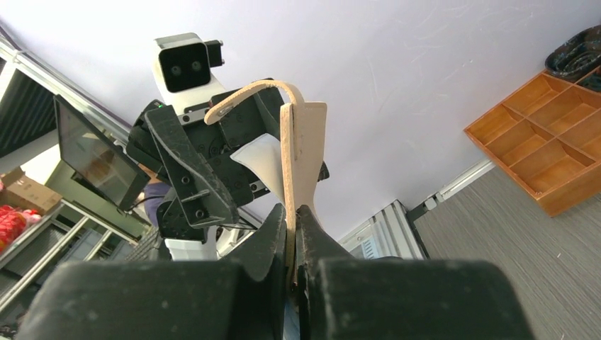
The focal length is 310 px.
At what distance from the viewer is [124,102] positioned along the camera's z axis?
2.136 feet

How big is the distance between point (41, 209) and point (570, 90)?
4.378 m

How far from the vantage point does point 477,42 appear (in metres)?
0.576

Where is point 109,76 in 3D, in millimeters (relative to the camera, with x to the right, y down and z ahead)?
(-383, -199, 622)

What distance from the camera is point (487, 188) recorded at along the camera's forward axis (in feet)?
1.923

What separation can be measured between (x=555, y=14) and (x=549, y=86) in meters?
0.127

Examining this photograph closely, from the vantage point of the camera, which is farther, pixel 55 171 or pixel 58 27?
pixel 55 171

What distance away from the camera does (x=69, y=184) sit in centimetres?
378.0

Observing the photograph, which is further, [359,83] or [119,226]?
[119,226]

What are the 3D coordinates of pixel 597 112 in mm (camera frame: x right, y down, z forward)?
(459, -94, 465)

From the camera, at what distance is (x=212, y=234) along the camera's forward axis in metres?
0.420

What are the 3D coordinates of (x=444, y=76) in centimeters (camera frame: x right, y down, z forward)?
(29.7, -19.6, 61.1)

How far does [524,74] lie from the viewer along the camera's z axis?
60.5 cm

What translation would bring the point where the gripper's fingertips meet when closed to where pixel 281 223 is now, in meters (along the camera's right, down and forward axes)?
(-0.003, 0.000, -0.036)

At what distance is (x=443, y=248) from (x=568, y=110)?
330 millimetres

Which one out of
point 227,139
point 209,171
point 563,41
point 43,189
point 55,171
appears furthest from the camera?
point 55,171

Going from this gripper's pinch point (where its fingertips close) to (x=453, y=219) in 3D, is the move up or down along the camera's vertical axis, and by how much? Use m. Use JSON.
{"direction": "down", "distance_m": 0.073}

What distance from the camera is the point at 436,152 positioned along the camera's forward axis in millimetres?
701

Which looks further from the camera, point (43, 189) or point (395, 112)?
point (43, 189)

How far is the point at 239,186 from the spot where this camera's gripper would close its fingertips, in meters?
0.127

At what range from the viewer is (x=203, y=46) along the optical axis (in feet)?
0.864

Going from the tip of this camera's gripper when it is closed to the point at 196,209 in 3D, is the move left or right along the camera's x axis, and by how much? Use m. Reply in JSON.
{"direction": "left", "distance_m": 0.077}

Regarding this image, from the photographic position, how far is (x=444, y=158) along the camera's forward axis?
70.8cm

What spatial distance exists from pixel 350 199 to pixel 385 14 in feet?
1.375

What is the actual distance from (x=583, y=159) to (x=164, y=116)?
1.895 ft

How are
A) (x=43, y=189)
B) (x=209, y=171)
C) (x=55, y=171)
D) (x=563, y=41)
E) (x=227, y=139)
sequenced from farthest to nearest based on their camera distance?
(x=55, y=171), (x=43, y=189), (x=563, y=41), (x=227, y=139), (x=209, y=171)
